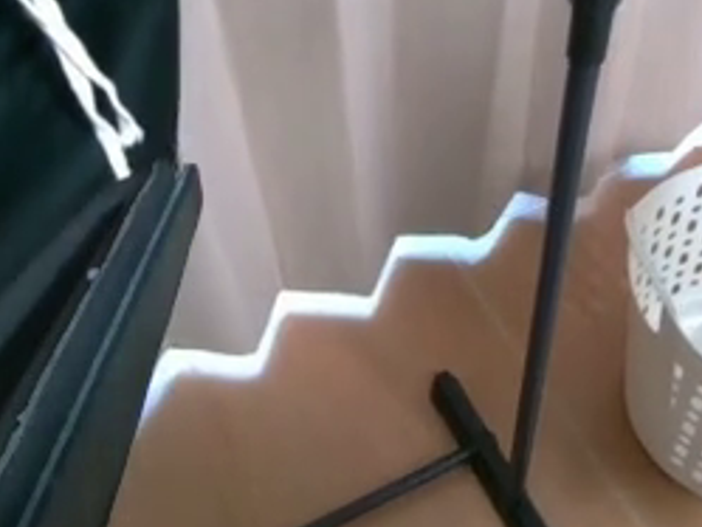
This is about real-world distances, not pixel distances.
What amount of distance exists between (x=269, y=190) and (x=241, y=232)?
0.216 feet

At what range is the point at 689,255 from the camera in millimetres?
1231

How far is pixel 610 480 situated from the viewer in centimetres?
121.8

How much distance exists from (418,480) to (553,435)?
200 mm

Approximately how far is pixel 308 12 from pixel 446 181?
0.426 meters

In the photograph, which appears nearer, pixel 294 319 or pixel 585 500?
pixel 585 500

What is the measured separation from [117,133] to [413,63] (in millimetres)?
736

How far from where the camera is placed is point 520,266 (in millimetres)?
1447

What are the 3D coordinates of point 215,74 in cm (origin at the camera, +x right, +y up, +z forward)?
(-14.7, 21.3, 105.3)

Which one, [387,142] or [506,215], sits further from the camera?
[506,215]

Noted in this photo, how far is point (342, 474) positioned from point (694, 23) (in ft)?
2.680

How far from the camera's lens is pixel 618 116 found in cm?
139.7

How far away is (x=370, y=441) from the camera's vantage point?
1282mm

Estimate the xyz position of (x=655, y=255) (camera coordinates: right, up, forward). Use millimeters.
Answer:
(410, 12, 1203)

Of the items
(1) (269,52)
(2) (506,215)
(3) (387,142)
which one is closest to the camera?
(1) (269,52)

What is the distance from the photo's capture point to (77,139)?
1.561ft

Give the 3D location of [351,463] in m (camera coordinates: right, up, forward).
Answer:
(0.005, -0.268, 1.263)

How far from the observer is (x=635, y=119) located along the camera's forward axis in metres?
1.428

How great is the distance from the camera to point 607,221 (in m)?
1.497

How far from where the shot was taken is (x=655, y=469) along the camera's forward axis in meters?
1.220

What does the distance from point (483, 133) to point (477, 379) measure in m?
0.352

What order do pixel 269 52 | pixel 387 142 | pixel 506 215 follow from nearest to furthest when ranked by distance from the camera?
pixel 269 52
pixel 387 142
pixel 506 215

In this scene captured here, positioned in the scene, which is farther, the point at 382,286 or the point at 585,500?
the point at 382,286
